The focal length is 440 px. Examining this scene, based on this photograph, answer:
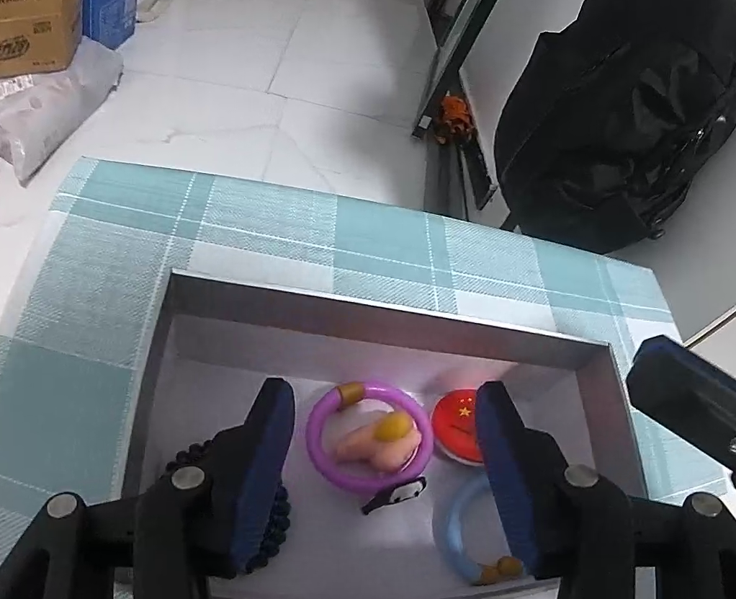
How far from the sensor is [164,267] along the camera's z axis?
0.649ft

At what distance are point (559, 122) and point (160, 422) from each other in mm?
492

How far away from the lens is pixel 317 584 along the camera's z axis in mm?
143

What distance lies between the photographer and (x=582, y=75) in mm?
414

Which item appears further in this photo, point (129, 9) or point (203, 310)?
point (129, 9)

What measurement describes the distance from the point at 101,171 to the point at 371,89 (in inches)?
42.69

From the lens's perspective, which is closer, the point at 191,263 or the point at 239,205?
the point at 191,263

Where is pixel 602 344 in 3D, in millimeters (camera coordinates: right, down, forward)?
(102, 20, 174)

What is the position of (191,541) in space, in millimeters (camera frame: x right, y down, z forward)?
(-30, 41, 63)

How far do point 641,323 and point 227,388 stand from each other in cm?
28.8

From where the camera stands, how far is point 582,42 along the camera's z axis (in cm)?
41.8

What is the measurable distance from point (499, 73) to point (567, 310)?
0.955 m

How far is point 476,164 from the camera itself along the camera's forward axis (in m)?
0.989

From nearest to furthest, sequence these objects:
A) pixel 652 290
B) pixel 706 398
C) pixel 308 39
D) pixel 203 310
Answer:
pixel 706 398, pixel 203 310, pixel 652 290, pixel 308 39

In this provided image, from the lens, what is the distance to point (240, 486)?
0.076 meters

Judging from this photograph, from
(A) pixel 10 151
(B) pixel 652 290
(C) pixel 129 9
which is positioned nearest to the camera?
(B) pixel 652 290

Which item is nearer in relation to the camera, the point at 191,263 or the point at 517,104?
the point at 191,263

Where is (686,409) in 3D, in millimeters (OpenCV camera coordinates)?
(85, 30, 94)

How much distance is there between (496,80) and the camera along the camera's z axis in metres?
1.010

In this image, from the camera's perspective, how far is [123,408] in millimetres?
156

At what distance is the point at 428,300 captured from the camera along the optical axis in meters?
0.241

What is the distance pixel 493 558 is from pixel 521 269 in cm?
18.2

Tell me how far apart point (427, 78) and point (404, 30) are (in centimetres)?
38.3
